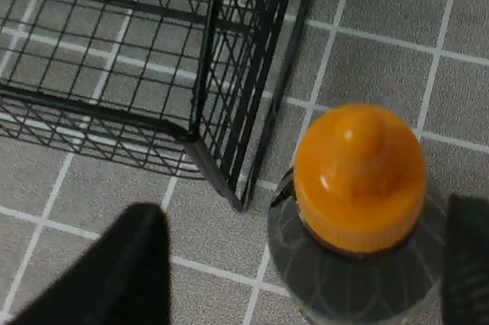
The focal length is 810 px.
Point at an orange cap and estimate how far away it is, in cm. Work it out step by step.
Location: (361, 168)
Edges: (294, 178), (426, 178)
Apparent span = 426 - 294 = 132 px
Real span ~ 3.1 cm
Distance = focal length * real span / apparent span = 810 * 3.1 / 132 = 19.0 cm
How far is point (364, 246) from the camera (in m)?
0.189
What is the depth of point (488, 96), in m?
0.357
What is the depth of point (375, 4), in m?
0.381
